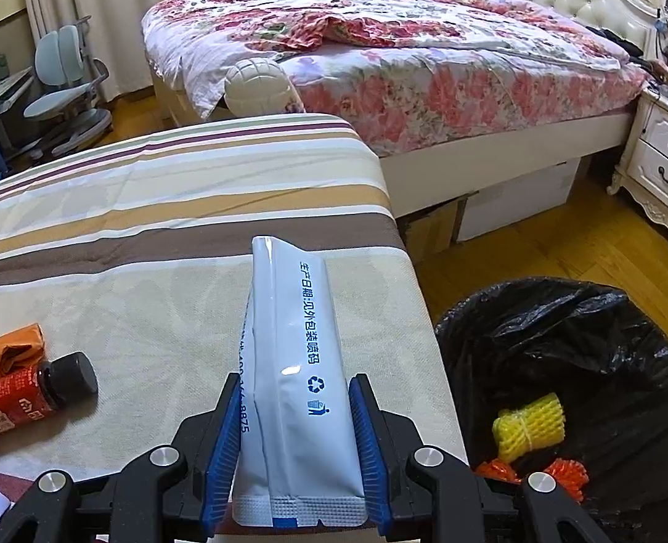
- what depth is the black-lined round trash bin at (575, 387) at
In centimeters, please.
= 26.9
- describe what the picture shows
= A gripper with blue pads is around a white packet over a striped cloth, with a trash bin to the right and a floral bed, an office chair and a white cabinet in the background.
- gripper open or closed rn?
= Partly open, around a white packet
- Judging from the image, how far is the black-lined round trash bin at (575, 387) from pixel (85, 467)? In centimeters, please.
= 34.6
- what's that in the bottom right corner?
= It's a trash bin lined with a black plastic bag.
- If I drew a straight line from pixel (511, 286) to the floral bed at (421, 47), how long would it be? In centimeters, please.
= 57.7
